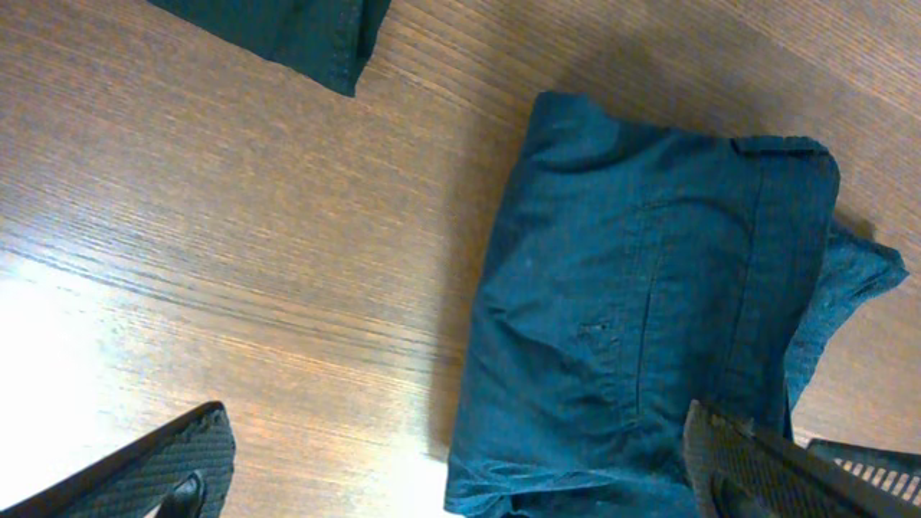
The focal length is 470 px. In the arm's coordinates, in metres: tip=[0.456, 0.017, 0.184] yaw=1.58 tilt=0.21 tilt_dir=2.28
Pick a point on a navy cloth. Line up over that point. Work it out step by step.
Navy cloth: at (654, 274)
Where the gripper would land: (408, 214)
Offset right in the picture ≈ 0.131 m
Offset up in the picture ≈ -0.024 m
Picture right, in the arm's axes = (cos(yaw), sin(yaw)) = (cos(1.58), sin(1.58)) = (-0.009, 1.000)
Picture up, in the arm's axes = (-sin(yaw), cos(yaw)) = (-1.000, -0.009)
Move = offset right × picture right + offset up × picture up = 0.131 × (-0.009, 1.000) + (-0.024) × (-1.000, -0.009) = (0.023, 0.131) m
Goal = tip + move = (0.456, 0.017) + (0.023, 0.131) = (0.479, 0.148) m
Distance to move = √(0.023² + 0.131²) = 0.133 m
Lined up before the move (within 0.02 m)? 0.133 ≥ 0.02, so no
